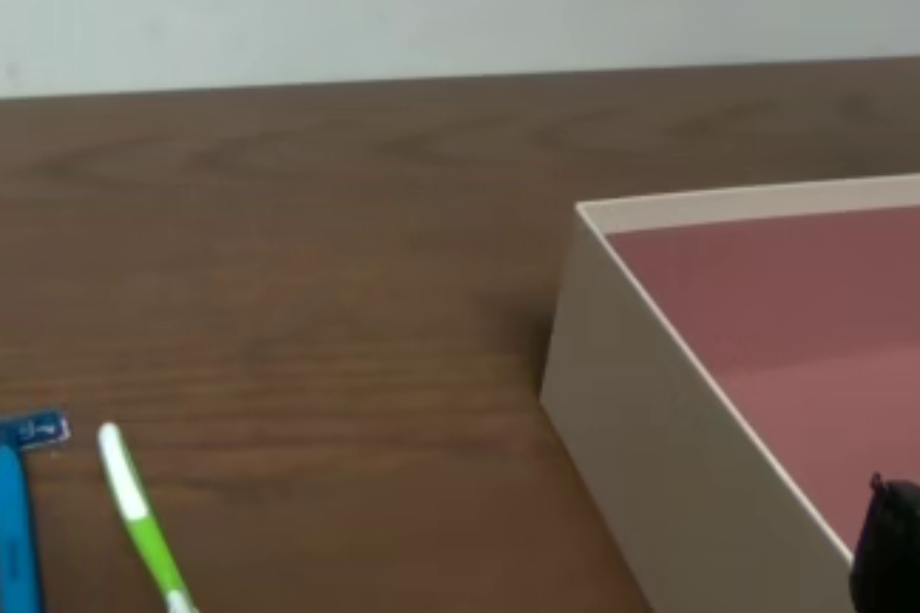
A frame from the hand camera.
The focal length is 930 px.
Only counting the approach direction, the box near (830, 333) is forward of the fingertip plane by 0.255 m.
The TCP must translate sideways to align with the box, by 0.182 m right.
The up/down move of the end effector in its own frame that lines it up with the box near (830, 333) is 0.144 m down.
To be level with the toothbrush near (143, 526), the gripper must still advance 0.149 m.
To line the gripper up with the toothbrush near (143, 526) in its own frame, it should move 0.082 m left and 0.148 m down.
